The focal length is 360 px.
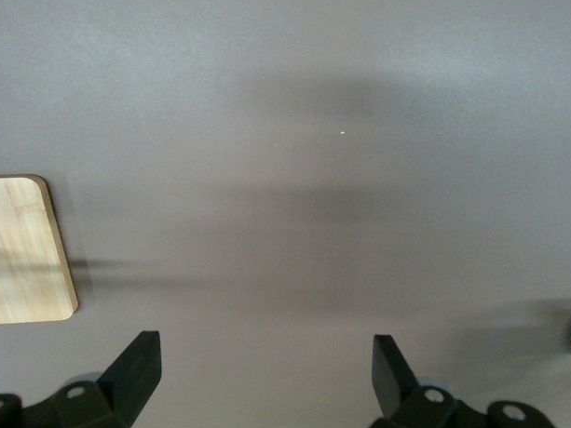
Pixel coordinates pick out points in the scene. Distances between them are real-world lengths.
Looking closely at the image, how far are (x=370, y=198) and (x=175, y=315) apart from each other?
0.257m

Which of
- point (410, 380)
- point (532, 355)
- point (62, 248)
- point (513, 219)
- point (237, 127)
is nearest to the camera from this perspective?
point (410, 380)

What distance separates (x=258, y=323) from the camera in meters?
0.428

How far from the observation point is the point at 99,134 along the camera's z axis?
34.0 centimetres

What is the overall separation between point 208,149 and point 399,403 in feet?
0.957

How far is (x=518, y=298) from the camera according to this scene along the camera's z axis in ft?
1.465

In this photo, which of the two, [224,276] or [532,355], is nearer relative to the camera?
[224,276]

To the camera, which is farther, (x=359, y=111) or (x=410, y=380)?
(x=359, y=111)

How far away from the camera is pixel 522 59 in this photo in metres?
0.346

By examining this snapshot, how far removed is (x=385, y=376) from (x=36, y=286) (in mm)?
387

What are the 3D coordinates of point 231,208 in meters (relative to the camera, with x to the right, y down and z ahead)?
(-0.056, -0.005, 0.376)

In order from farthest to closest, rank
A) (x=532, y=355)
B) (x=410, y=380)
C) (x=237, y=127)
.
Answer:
(x=532, y=355), (x=237, y=127), (x=410, y=380)

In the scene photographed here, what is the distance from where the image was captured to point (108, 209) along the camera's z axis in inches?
14.41

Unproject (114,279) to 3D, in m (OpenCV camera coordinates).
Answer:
(-0.187, 0.072, 0.394)

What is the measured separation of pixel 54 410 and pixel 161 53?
11.77 inches

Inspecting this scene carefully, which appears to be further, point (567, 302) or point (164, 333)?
point (567, 302)

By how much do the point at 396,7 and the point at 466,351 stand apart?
421 mm

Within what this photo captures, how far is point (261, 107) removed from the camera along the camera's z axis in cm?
34.3

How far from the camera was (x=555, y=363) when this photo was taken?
492 millimetres

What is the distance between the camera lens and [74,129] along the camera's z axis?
337mm

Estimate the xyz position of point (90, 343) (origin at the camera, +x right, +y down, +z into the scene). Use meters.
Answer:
(-0.228, 0.152, 0.420)

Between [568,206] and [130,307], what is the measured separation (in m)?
0.513

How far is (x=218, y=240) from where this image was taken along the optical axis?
387 mm
